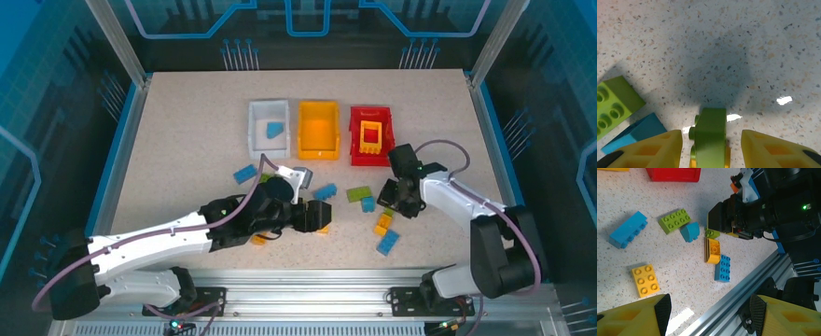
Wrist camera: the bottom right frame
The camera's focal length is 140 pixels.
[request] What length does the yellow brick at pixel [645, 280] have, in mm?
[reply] 47
